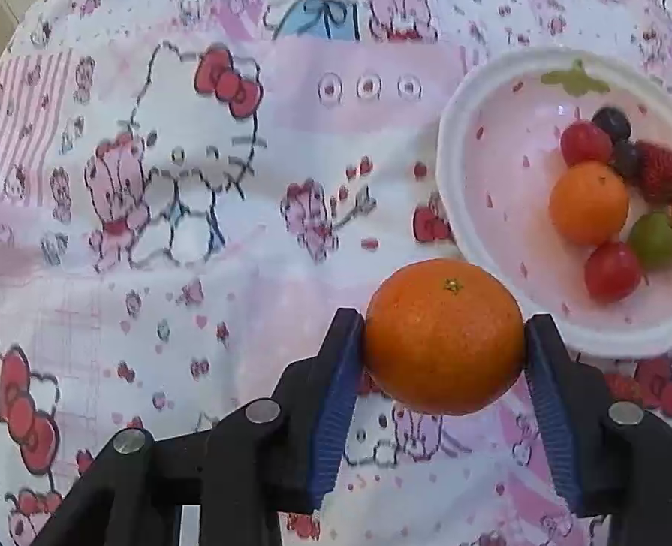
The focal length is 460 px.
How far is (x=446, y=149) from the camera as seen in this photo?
225 mm

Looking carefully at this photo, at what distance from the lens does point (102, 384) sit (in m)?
0.190

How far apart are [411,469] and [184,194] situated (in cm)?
17.3

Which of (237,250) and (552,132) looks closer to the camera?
(237,250)

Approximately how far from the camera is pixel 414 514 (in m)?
0.186

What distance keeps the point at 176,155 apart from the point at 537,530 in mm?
251

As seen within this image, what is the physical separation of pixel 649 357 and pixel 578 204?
0.290 feet

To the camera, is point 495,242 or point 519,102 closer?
point 495,242

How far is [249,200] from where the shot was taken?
0.780 ft

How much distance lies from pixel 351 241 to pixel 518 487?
14.6 cm

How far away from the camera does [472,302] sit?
4.20 inches

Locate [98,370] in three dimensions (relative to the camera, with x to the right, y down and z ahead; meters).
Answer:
(-0.112, 0.048, 0.192)

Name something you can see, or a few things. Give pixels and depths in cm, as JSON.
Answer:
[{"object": "white plate", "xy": [477, 206], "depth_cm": 23.5}, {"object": "pink Hello Kitty cloth", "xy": [213, 101], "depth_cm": 23.1}, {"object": "orange mandarin", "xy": [444, 336], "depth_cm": 10.4}]

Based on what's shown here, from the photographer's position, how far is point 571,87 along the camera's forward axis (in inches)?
10.02

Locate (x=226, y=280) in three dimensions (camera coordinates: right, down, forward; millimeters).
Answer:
(-50, 4, 208)

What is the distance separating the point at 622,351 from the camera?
190 mm

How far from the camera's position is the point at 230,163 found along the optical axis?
23.2cm
